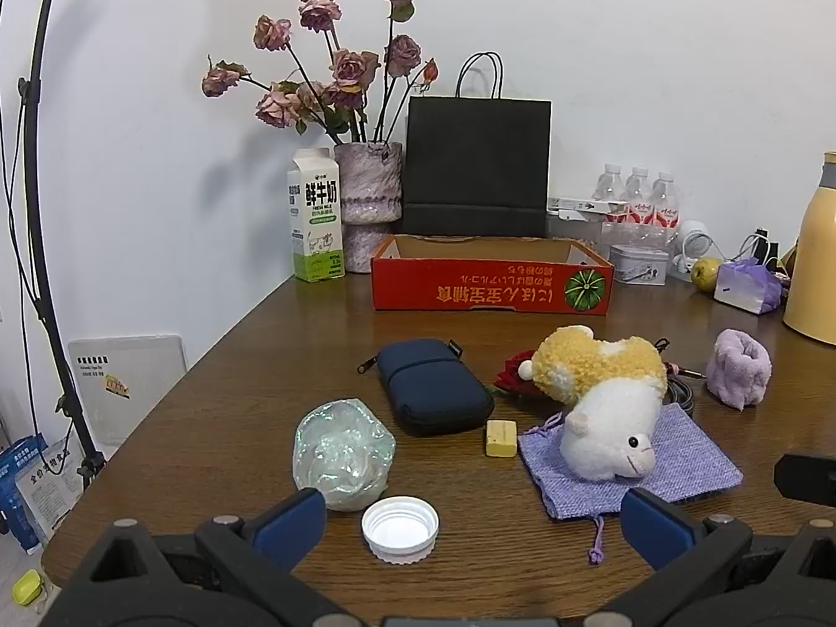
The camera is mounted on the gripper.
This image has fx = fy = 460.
[request] Towing the plush alpaca and the yellow thermos away from the lens together, is the plush alpaca the trailing one?
[reply] yes
[request] If this photo were printed on thin paper, held up to a light and viewed from the back, on which side would the yellow thermos be: right or left?
[reply] left
